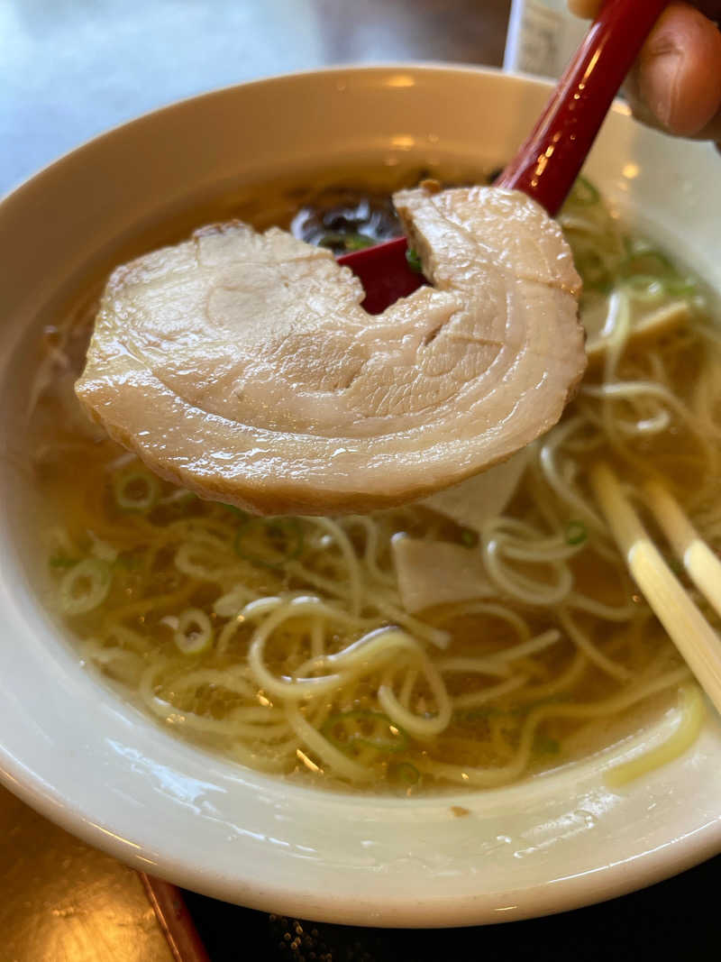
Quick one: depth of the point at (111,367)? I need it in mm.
190 millimetres
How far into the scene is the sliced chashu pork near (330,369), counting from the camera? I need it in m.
0.192 metres
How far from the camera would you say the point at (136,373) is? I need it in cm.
19.0 centimetres
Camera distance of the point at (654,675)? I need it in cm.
21.4 centimetres
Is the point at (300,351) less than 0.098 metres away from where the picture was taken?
no
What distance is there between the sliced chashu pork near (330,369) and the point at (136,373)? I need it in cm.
3.7 centimetres
